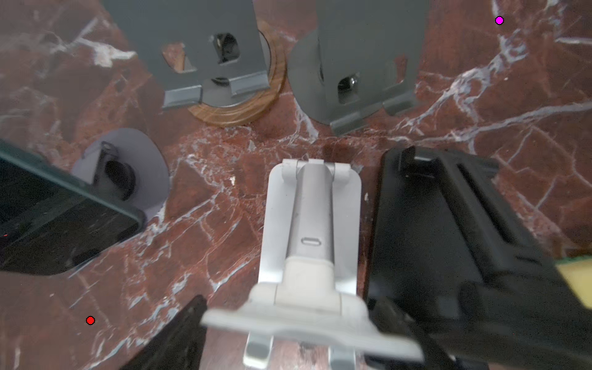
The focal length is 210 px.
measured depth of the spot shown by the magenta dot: 16 centimetres
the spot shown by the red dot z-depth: 16 centimetres
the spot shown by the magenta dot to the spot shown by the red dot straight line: 38 centimetres
